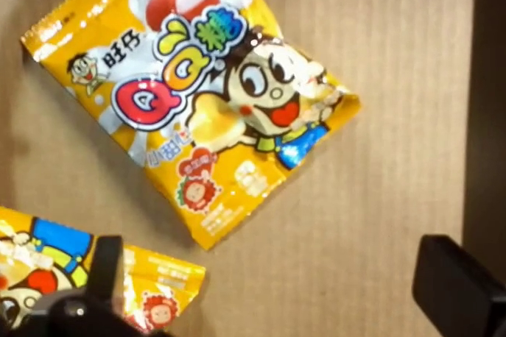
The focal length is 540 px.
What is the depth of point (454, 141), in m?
0.243
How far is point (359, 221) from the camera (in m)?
0.243
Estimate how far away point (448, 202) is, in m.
0.247
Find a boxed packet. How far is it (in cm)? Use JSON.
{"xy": [216, 104], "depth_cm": 21.3}
